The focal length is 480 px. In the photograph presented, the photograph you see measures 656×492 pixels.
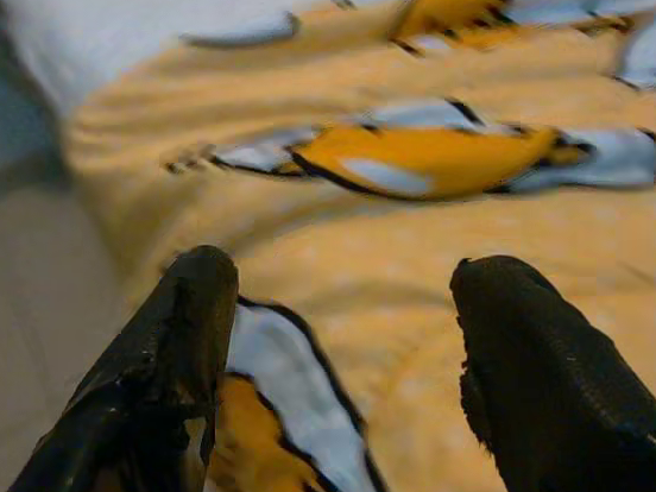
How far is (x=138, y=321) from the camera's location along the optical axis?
0.232 ft

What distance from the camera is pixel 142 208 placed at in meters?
0.31

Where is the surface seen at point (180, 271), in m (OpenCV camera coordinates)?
(-0.027, 0.005, 0.088)

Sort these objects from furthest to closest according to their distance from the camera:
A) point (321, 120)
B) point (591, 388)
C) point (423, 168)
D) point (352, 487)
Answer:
point (321, 120) > point (423, 168) > point (352, 487) > point (591, 388)

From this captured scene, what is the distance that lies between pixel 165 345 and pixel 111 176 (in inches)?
11.80

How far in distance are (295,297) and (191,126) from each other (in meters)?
0.17

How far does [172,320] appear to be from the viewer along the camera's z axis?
7.0 cm

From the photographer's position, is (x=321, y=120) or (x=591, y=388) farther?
(x=321, y=120)

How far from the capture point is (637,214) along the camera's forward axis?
0.744 feet

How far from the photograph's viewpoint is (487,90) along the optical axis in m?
0.30

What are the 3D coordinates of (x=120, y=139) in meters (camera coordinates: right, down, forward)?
(-0.154, -0.079, 0.349)

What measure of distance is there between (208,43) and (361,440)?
0.32 metres

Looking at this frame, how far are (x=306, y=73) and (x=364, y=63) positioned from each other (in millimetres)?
42

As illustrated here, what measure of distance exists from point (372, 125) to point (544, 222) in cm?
11.6

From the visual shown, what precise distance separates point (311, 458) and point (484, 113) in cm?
21.1

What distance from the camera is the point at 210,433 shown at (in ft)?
0.25

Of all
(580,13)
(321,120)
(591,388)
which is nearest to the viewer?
(591,388)

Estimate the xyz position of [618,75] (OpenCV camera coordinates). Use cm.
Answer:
(18.6, -10.9, 31.0)

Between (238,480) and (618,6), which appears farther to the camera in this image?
(618,6)

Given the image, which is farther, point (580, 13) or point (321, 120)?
point (580, 13)

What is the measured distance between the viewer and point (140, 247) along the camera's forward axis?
0.32 metres

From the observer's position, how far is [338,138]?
28.3cm

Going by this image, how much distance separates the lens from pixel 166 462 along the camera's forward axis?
64 millimetres
